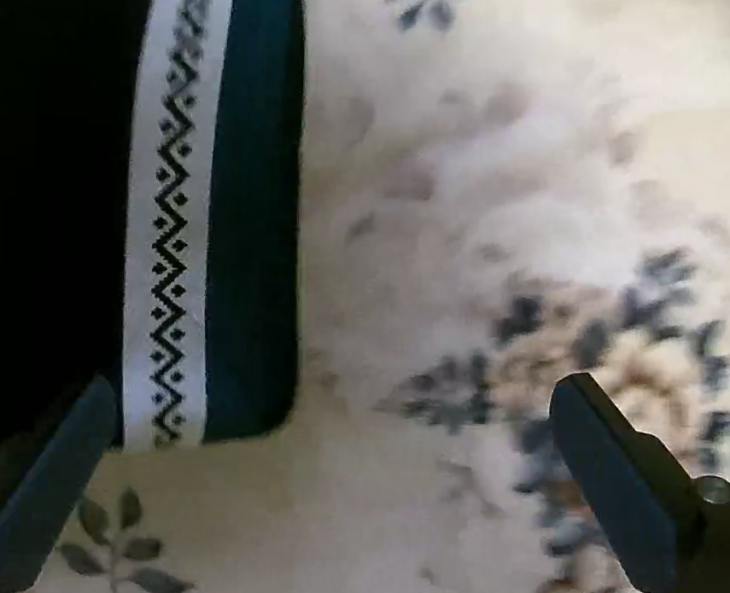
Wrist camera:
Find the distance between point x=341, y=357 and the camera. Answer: 21.3 centimetres
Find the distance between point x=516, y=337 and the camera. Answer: 22.6 centimetres
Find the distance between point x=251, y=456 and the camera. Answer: 19.9 centimetres
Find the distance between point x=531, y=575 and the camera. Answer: 20.8 centimetres
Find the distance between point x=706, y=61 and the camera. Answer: 28.6 centimetres
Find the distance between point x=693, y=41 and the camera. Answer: 28.7 centimetres
